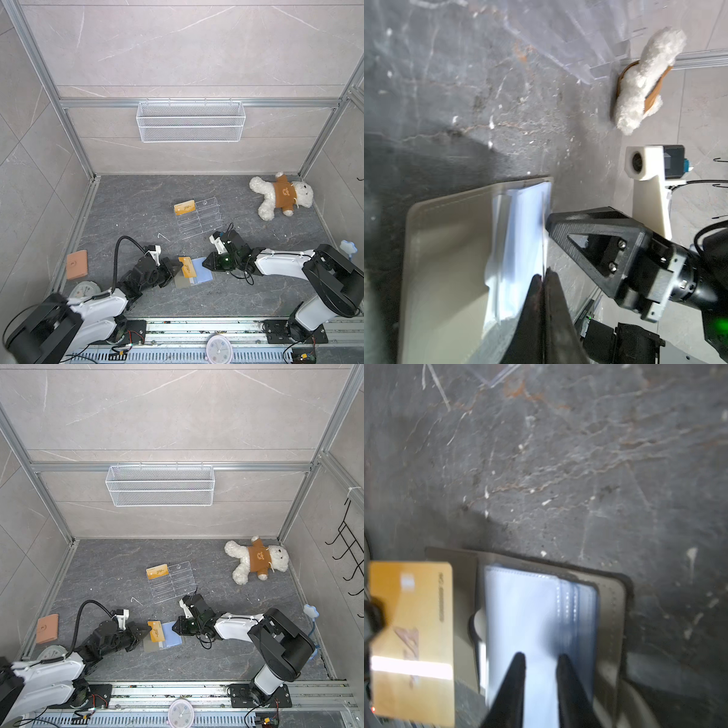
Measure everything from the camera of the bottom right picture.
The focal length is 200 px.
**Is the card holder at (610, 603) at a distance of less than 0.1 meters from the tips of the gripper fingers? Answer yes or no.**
Yes

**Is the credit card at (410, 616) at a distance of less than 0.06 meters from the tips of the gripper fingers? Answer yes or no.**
No

